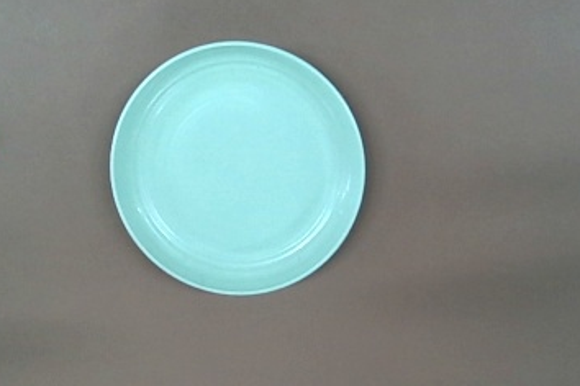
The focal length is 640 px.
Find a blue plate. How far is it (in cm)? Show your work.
Position in the image: (240, 157)
Edges: (110, 168), (364, 168)
Size in pixels = 364 - 110 = 254 px
Real size: about 19.9 cm
Distance from the camera = focal length * real size / size in pixels = 640 * 19.9 / 254 = 50.1 cm
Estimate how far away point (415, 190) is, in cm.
51.9
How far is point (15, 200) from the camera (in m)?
0.528
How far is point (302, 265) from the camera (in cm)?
52.0
